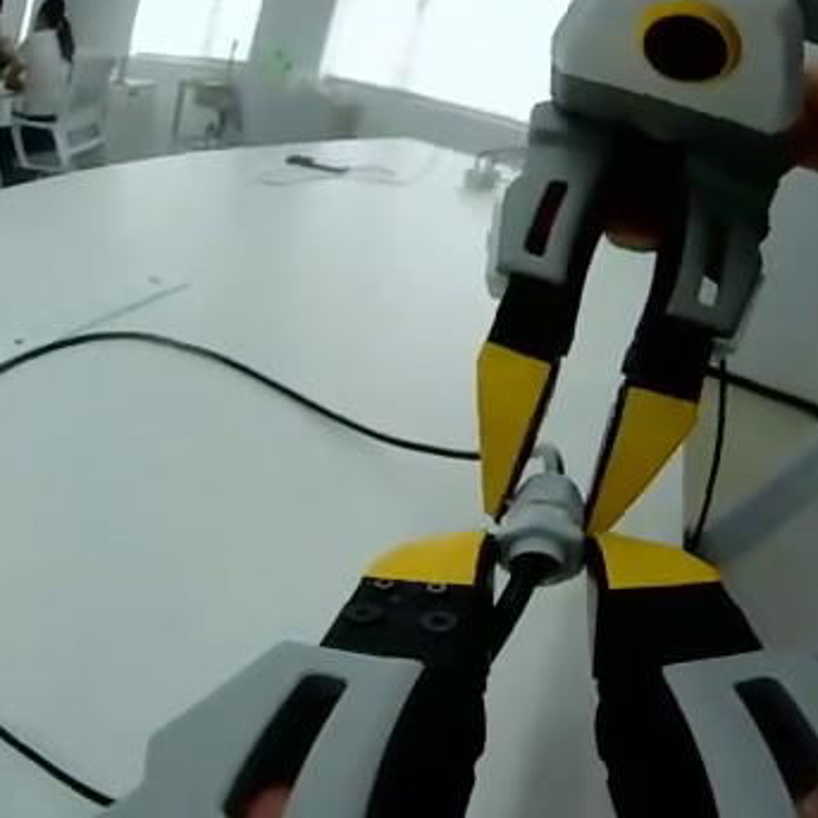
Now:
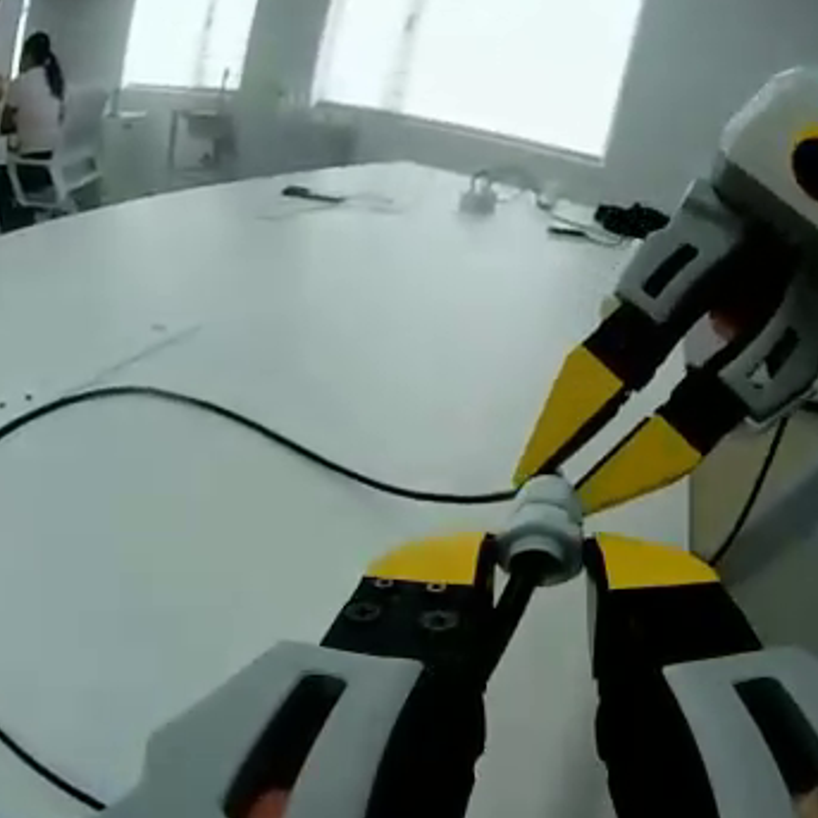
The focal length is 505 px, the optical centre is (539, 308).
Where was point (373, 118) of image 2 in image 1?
[380, 95]
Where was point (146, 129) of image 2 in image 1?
[152, 98]
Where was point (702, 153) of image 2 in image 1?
hidden
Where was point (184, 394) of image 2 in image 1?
[182, 341]
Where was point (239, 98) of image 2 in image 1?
[247, 70]
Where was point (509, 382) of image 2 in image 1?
hidden
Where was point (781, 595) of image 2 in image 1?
[776, 572]
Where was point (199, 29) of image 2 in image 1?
[210, 0]
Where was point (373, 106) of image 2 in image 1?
[380, 83]
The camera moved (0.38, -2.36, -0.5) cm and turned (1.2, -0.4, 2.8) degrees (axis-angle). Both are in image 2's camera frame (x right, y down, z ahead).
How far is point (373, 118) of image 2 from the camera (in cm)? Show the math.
In image 1: (380, 95)
Lens distortion: too large to triangulate
Estimated depth: about 255.3 cm
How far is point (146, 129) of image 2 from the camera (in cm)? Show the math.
In image 1: (152, 98)
Lens distortion: too large to triangulate
Estimated depth: about 254.6 cm
